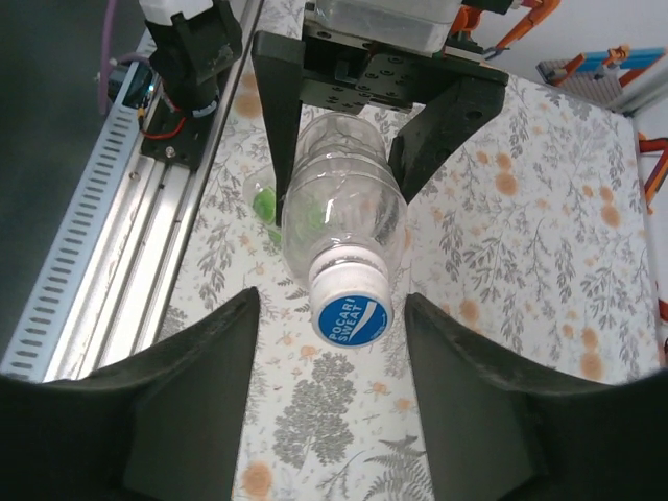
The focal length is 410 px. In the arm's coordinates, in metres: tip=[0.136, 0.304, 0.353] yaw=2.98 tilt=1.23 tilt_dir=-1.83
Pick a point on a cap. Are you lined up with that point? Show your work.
Cap: pixel (350, 313)
Where the gripper would land if lowered straight down: (331, 301)
Error right in the picture ~ 0.006 m
Error up in the picture ~ -0.005 m
Picture right, in the arm's axes = (cos(yaw), sin(yaw)) = (cos(2.98), sin(2.98)) = (-0.987, 0.161)
Picture up, in the arm's axes = (-sin(yaw), cos(yaw)) = (-0.161, -0.987)
Move = error right * picture right + error up * picture up = 0.006 * (-0.987, 0.161) + (-0.005) * (-0.161, -0.987) = (-0.005, 0.006) m
Target = tip + move = (0.136, 0.304) + (-0.005, 0.006) = (0.131, 0.310) m
Distance to move = sqrt((-0.005)**2 + 0.006**2) = 0.008 m
Lined up (within 0.02 m)? 0.008 < 0.02, so yes
